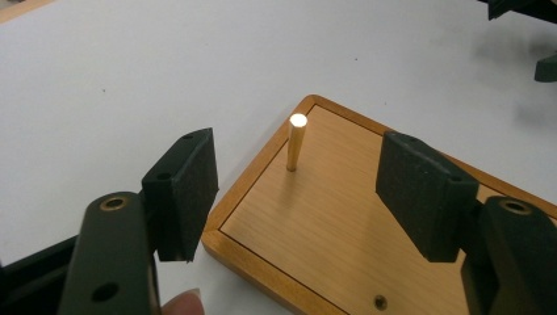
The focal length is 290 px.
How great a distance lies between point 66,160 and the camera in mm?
173

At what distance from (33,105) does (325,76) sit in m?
0.216

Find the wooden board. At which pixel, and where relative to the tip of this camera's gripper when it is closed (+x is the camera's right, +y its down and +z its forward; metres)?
(342,222), offset (0.027, 0.037, 0.034)

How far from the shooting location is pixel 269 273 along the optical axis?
12.5 cm

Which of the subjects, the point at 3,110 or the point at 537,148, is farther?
the point at 537,148

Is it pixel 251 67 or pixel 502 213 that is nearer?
pixel 502 213

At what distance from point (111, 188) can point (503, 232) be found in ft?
0.589

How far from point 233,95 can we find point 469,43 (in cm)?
25.0

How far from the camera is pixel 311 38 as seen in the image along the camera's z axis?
0.269 metres

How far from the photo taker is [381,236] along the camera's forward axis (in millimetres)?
139

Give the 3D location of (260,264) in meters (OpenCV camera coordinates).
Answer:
(-0.008, 0.048, 0.127)

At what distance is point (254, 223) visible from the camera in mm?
138

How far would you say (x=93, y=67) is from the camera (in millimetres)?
224

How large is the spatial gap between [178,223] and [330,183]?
0.095 m

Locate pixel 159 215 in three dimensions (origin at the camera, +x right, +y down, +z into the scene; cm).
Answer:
(-3.2, 1.6, 7.6)

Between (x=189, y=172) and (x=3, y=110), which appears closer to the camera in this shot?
(x=189, y=172)

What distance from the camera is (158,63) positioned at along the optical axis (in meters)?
0.231

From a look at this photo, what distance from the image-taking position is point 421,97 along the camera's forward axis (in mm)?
234
